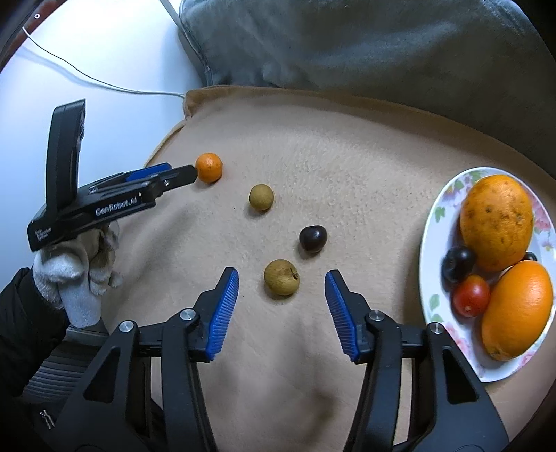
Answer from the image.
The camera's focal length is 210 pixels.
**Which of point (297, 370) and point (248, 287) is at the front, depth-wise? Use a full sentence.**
Of point (297, 370) and point (248, 287), the shallower in depth is point (297, 370).

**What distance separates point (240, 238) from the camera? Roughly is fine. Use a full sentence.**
The distance from the camera to point (240, 238) is 21 cm.

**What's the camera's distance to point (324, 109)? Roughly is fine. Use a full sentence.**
Relative to the camera, point (324, 109) sits at a depth of 25 cm.

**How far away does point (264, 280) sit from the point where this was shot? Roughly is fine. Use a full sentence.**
From the viewpoint of this photo, point (264, 280) is 18 cm away.

